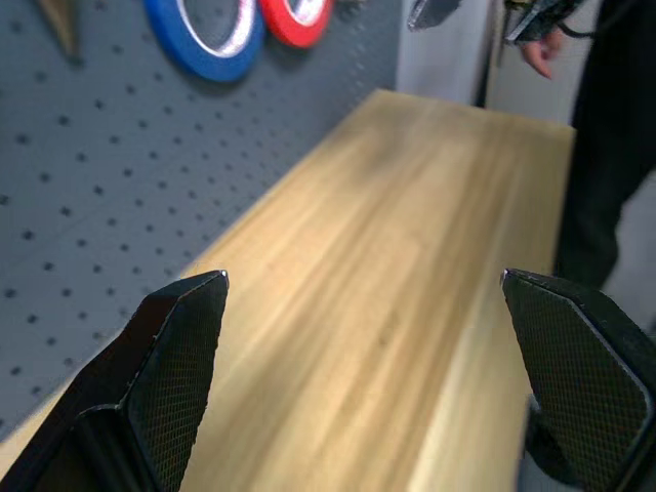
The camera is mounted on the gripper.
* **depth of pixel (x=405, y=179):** 45 centimetres
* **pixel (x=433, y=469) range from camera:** 24 centimetres
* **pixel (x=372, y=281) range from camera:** 35 centimetres
